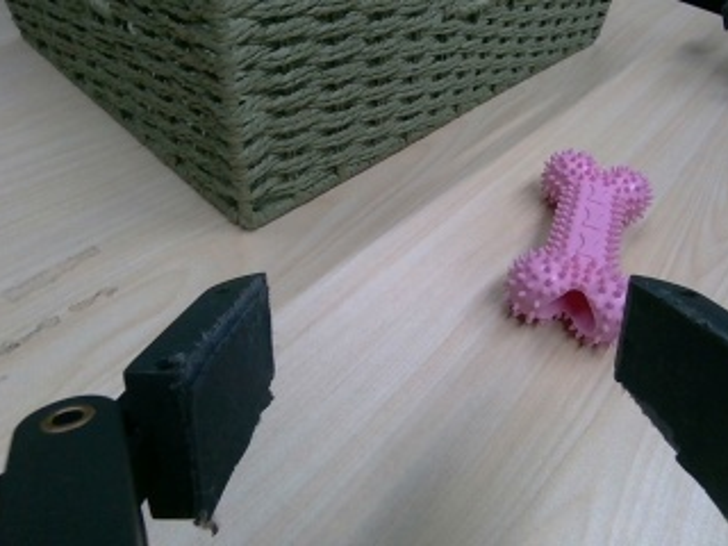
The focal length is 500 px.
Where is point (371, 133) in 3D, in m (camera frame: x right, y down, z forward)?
(0.005, -0.075, 0.265)

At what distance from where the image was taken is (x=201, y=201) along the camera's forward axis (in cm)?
25.6

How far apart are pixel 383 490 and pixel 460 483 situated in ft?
0.089

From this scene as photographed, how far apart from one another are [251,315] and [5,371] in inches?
6.02

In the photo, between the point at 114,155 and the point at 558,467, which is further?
the point at 114,155

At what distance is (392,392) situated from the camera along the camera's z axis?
0.629 feet

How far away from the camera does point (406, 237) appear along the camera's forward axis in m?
0.248

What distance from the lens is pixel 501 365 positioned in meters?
0.203

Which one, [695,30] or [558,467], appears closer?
[558,467]

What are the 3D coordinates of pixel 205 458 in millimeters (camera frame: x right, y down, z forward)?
(-22, 26, 71)

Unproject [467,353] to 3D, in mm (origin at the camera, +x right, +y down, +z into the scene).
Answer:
(44, 34, 205)

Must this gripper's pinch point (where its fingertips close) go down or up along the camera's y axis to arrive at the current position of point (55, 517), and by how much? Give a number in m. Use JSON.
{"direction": "down", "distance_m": 0.016}

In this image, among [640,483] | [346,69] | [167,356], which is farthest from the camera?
[346,69]

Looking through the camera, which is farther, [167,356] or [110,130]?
[110,130]

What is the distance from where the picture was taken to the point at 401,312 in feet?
0.713

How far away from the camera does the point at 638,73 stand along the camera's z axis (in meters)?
0.399

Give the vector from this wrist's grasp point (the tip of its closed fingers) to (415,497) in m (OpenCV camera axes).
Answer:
(-0.001, 0.069, 0.054)

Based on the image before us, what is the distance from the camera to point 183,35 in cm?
19.3

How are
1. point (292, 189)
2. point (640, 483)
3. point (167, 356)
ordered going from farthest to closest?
point (292, 189) > point (640, 483) > point (167, 356)

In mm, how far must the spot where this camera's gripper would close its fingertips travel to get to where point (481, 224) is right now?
157

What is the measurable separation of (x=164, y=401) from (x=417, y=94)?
0.246 m

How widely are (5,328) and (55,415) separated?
0.167 metres

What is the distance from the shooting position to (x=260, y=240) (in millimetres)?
241

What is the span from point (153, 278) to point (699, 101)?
0.418m

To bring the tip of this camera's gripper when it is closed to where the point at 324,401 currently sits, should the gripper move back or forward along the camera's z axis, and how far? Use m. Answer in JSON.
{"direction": "forward", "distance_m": 0.075}

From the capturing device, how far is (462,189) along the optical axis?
277mm
